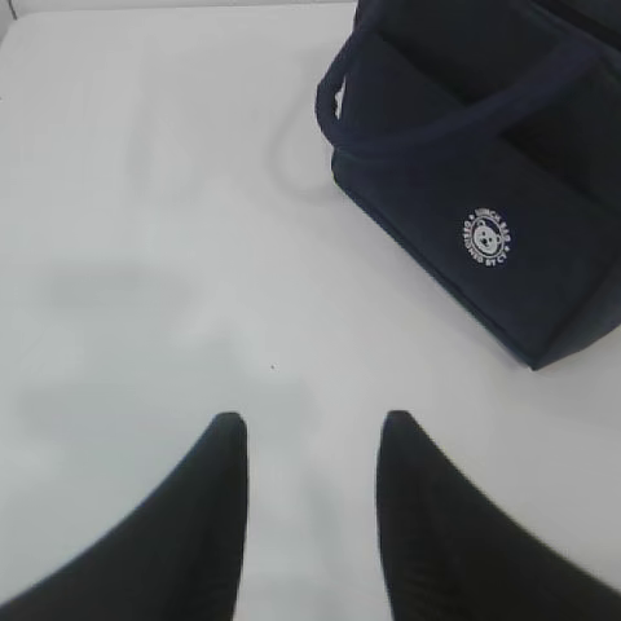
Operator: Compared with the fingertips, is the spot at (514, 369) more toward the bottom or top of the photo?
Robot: The spot at (514, 369) is nearer the top of the photo than the fingertips.
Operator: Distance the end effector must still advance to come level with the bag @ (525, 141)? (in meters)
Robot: Roughly 0.223 m ahead of the tips.
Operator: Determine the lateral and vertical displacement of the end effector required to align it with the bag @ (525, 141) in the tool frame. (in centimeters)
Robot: To center the bag @ (525, 141) on the tool axis, the gripper moves 10.7 cm to the right and 3.1 cm up.
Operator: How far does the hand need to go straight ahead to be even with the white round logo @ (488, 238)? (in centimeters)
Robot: Still 25.6 cm.
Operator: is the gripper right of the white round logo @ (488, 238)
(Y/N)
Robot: N
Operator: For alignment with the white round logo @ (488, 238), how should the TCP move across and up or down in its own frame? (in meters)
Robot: It's 0.104 m to the right and 0.029 m down in the gripper's frame.
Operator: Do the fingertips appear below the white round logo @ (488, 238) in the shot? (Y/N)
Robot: Y.
